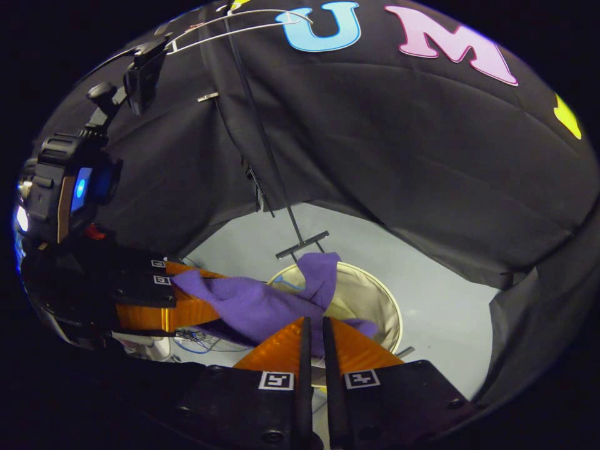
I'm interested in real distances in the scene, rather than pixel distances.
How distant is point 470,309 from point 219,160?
1.510 metres

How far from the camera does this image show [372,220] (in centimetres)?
96.2

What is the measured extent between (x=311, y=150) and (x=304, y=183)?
26.0cm

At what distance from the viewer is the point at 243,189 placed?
1150mm

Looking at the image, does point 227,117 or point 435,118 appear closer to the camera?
point 435,118

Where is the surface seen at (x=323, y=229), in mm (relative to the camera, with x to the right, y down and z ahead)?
(121, 27, 1019)

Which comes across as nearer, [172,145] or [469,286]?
[469,286]

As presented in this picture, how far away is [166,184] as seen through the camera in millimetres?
903

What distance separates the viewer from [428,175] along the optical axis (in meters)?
0.541

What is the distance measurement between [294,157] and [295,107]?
12.00 inches

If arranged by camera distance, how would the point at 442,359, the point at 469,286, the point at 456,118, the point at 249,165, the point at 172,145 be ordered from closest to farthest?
the point at 456,118
the point at 442,359
the point at 469,286
the point at 172,145
the point at 249,165

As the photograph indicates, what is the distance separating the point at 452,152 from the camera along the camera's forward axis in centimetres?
41.6

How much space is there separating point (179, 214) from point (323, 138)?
963 millimetres

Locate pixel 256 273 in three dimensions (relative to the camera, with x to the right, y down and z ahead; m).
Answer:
(-0.226, 0.281, 0.978)

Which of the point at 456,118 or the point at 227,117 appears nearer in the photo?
the point at 456,118

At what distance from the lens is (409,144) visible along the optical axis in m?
0.506

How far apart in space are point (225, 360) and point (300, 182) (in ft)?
3.497

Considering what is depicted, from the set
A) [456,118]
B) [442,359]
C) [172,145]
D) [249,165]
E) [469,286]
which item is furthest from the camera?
[249,165]

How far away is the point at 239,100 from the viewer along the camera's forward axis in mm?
726

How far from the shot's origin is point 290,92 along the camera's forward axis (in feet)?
1.961

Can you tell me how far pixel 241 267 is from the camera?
1.029 meters

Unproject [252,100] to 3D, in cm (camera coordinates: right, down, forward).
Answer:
(-13.4, -38.6, 43.2)

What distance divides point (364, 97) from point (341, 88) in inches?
3.32
